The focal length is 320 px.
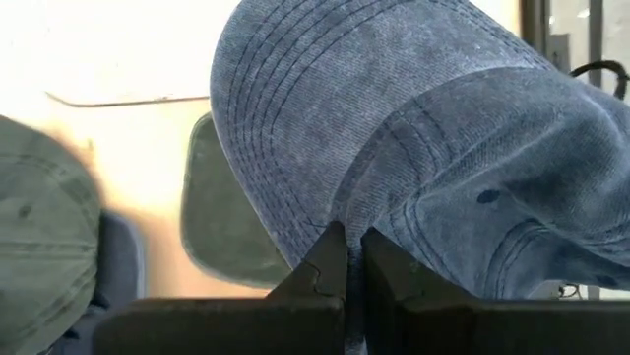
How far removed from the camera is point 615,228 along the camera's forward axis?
132 millimetres

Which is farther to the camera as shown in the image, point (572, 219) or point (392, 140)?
point (572, 219)

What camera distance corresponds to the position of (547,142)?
11.7 centimetres

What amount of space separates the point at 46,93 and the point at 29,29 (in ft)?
0.18

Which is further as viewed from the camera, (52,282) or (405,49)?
(52,282)

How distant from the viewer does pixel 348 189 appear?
10.3cm

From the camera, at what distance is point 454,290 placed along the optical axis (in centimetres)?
6.1

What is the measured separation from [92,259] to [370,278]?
294mm

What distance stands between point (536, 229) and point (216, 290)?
0.975 ft

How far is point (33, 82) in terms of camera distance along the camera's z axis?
11.07 inches

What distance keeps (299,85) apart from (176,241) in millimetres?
261

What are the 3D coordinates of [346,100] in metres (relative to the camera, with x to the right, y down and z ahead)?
(0.011, -0.029, 0.118)

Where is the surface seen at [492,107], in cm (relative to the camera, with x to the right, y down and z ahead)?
(5.9, -2.4, 10.7)

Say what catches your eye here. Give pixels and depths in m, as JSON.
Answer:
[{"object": "blue hat", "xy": [394, 128], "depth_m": 0.109}]

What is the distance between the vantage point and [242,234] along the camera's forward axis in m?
0.32

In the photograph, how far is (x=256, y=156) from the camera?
0.410 feet

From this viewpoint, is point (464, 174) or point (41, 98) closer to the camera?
point (464, 174)

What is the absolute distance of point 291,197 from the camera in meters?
0.12
